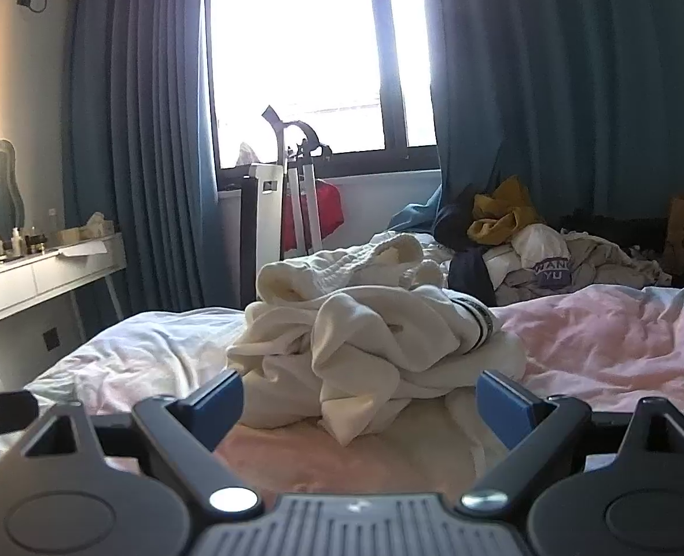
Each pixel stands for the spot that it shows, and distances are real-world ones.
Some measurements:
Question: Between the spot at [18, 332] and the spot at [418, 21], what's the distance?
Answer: Estimated: 2252 mm.

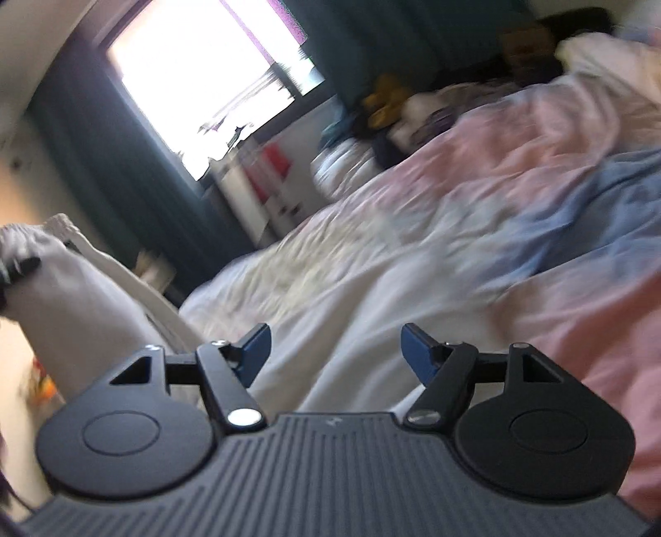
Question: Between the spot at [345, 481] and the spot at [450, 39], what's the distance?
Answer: Estimated: 1775 mm.

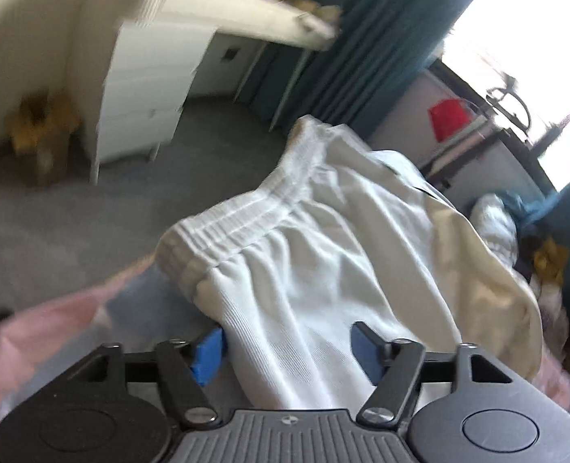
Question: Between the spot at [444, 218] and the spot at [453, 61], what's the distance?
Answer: Estimated: 1552 mm.

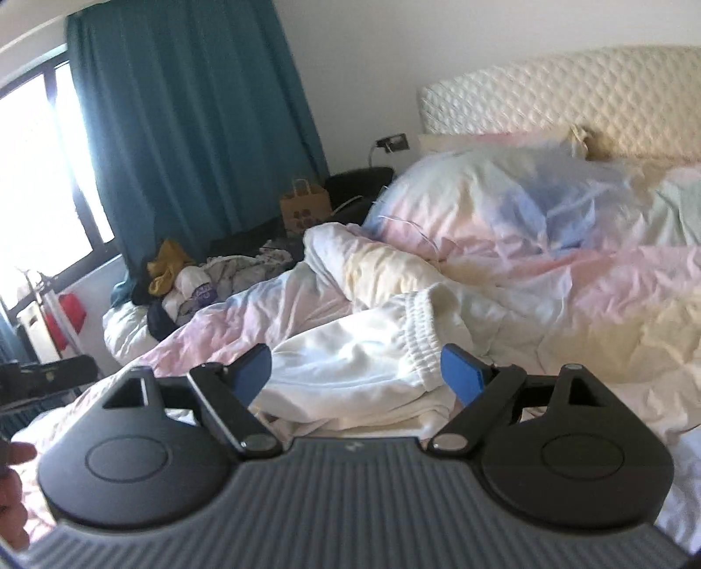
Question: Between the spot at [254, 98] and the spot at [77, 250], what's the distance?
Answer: Estimated: 1410 mm.

